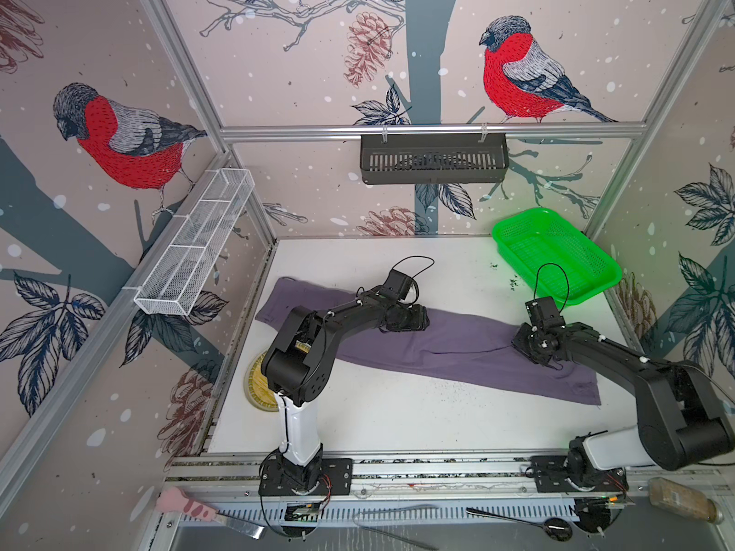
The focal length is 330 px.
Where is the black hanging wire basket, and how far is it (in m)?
(435, 158), 1.089 m
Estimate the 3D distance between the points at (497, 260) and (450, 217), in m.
0.232
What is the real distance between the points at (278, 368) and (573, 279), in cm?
95.4
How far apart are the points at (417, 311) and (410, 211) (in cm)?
47.3
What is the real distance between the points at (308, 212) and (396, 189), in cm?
34.3
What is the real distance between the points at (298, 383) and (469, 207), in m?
0.894
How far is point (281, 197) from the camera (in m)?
1.171
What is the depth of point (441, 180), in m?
0.925
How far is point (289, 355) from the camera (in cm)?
52.7
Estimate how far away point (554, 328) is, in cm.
68.6
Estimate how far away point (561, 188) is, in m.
1.142
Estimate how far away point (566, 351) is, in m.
0.652
